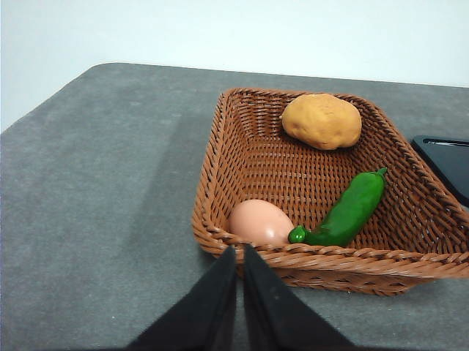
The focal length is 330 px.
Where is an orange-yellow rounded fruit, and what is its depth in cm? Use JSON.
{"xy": [323, 121], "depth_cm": 37.4}
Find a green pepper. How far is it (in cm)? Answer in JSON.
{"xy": [349, 215], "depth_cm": 26.9}
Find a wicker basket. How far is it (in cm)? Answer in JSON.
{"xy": [412, 243], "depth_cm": 26.6}
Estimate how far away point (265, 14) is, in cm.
65.5
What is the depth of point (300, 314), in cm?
7.7
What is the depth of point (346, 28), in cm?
67.0
